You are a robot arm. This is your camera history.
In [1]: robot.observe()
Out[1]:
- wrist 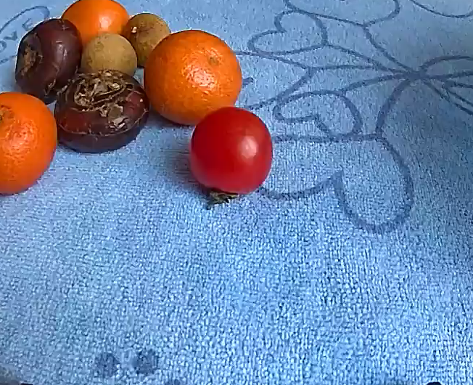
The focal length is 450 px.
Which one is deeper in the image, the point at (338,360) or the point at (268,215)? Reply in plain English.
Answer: I'd go with the point at (268,215).
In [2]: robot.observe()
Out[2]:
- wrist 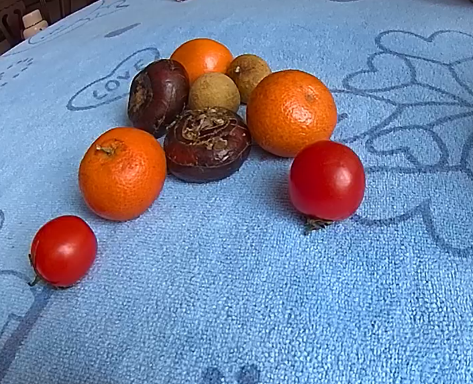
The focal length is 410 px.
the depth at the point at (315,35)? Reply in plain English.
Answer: The depth is 28.4 centimetres.
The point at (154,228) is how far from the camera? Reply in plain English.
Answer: Its depth is about 16.7 centimetres.
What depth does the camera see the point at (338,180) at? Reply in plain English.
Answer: 13.6 centimetres or so.
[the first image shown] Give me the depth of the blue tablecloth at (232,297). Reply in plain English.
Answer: Somewhere near 12.6 centimetres.
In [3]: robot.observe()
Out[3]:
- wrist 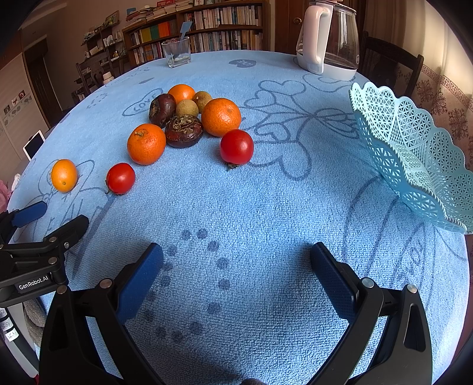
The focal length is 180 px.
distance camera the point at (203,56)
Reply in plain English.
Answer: Close to 39.4 centimetres.
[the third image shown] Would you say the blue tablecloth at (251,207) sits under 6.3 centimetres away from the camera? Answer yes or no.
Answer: No
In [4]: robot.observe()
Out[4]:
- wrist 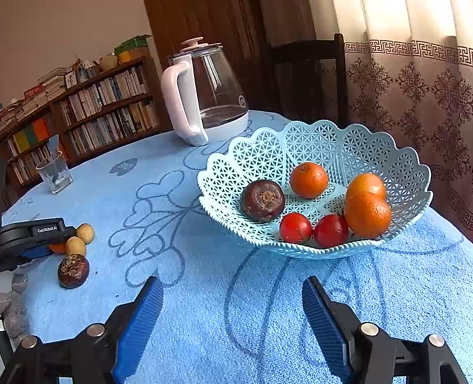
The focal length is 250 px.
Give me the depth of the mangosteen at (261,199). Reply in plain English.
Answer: Depth: 22.7 centimetres.
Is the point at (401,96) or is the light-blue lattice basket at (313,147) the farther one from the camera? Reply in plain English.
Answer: The point at (401,96).
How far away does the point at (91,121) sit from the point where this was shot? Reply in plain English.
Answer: It's about 158.1 centimetres away.
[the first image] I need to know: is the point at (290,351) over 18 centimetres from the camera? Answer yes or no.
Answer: No
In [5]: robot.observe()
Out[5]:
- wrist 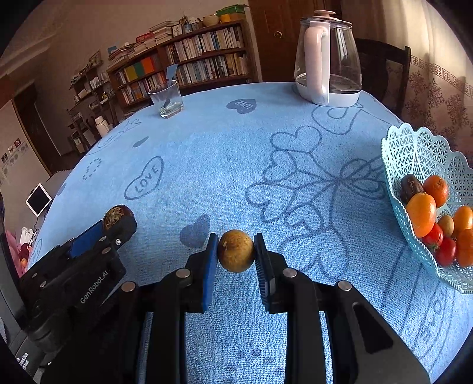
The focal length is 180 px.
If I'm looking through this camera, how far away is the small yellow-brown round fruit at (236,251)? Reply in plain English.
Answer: Roughly 10.6 centimetres.
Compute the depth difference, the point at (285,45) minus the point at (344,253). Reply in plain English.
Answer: That's about 105.6 centimetres.
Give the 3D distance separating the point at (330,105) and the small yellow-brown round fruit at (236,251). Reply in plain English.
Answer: About 33.6 centimetres apart.
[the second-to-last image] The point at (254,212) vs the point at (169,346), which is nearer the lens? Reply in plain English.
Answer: The point at (169,346) sits closer.
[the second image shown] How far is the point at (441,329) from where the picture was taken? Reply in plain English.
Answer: I'd say 10.7 centimetres.
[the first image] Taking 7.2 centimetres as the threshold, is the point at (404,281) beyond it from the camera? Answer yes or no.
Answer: Yes
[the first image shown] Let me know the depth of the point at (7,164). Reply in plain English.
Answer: It's roughly 14.5 centimetres from the lens.
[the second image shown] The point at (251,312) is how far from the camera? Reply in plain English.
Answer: Estimated at 12.8 centimetres.
